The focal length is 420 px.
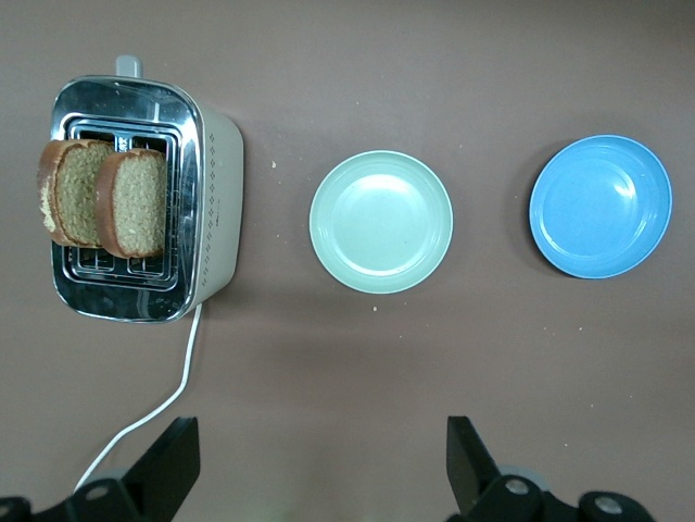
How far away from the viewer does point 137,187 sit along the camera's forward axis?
40.9cm

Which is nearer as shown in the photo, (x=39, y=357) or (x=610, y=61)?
(x=610, y=61)

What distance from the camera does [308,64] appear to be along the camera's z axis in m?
0.578

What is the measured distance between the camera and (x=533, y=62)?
57.5cm

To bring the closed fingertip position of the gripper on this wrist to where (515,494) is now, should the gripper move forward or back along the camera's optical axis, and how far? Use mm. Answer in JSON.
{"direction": "back", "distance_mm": 64}

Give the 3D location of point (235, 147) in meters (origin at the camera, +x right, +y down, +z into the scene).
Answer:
(-0.149, -0.151, 0.537)

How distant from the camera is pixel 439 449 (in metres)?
0.670

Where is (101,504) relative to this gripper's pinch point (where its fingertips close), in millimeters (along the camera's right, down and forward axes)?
(-49, -6, -66)

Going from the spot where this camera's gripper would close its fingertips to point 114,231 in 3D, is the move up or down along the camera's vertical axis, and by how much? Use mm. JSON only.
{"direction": "up", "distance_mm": 94}

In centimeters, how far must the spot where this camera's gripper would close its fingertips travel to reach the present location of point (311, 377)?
50.3

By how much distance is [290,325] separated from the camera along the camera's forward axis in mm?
638

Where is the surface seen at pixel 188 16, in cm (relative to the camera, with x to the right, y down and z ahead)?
(-22.3, -33.9, 56.9)

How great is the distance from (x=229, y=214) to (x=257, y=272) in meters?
0.117

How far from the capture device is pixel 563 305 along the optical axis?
62.9 centimetres

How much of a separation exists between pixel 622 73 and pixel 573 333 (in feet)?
1.231

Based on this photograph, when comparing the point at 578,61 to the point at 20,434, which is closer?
the point at 578,61

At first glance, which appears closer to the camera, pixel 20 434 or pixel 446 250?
pixel 446 250

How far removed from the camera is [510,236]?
613mm

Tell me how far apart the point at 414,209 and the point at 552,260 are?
0.209m

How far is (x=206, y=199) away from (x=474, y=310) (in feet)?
1.342

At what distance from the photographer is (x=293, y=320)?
637 mm

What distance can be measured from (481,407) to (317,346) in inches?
10.82

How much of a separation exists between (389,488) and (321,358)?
0.249m

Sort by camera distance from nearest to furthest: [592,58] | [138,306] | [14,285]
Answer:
[138,306] → [592,58] → [14,285]

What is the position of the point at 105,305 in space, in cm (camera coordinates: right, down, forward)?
(-26.2, 4.2, 44.5)

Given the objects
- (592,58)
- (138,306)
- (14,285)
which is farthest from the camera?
(14,285)

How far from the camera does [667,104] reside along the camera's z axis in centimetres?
58.2
